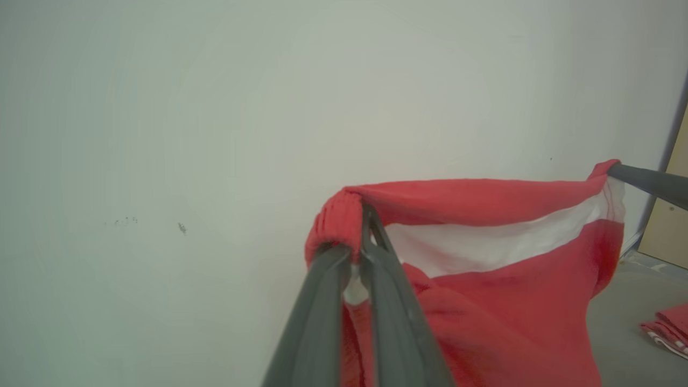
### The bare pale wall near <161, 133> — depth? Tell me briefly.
198 millimetres.

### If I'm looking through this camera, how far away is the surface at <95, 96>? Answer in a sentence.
It's 174 millimetres away.

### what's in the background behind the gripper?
A plain pale wall with a few small marks on it.

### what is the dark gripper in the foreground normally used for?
It's used for grasping and holding objects.

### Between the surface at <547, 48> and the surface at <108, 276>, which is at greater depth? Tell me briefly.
Probably the surface at <547, 48>.

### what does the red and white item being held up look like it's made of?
It looks like soft, thin fabric.

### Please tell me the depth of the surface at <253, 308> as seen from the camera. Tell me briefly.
Looks like 267 millimetres.

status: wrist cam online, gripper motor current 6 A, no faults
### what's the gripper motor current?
6 A

